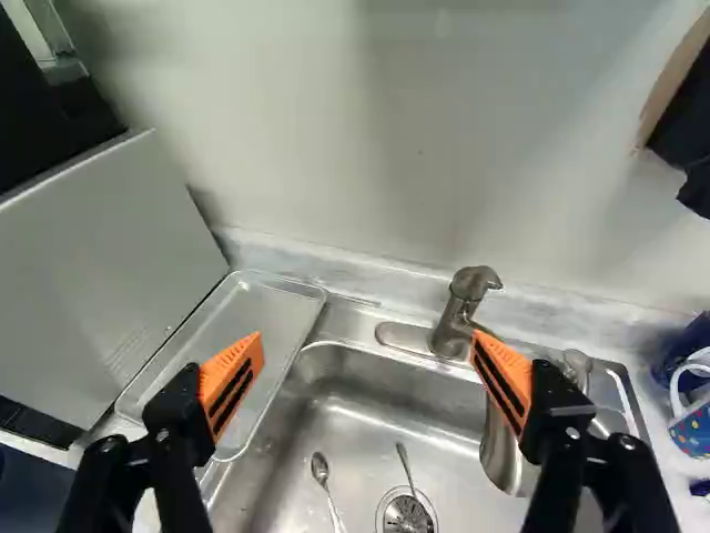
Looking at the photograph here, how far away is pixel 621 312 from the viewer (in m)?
0.434

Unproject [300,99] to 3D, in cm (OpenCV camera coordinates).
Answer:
(-9.0, -24.4, 36.0)

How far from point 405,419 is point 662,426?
425mm

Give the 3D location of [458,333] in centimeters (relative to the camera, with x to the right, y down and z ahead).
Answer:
(13.2, 7.9, 37.6)

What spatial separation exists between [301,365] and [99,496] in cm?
42.1

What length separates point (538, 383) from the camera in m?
0.121

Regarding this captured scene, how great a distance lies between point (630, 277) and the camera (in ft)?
1.334

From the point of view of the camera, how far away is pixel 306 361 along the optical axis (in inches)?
19.79

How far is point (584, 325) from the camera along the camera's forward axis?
46.4 centimetres

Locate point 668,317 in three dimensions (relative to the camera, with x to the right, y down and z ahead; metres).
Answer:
(0.498, 0.064, 0.421)

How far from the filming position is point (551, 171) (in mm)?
337

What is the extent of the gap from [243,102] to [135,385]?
47.5 centimetres

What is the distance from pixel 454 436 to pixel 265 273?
21.07 inches

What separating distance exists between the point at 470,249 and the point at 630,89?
259 millimetres

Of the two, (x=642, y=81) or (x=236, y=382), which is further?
(x=642, y=81)

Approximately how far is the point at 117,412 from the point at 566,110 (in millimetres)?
724

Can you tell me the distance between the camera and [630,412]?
1.345 feet

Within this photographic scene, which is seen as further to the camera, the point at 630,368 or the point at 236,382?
the point at 630,368

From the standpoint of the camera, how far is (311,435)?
567 mm

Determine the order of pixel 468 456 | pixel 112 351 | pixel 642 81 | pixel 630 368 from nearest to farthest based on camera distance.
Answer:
pixel 642 81 → pixel 112 351 → pixel 630 368 → pixel 468 456

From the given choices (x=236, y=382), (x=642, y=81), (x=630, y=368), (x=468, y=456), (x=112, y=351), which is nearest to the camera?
(x=236, y=382)

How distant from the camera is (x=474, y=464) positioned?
1.756 feet

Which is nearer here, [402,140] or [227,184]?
[402,140]
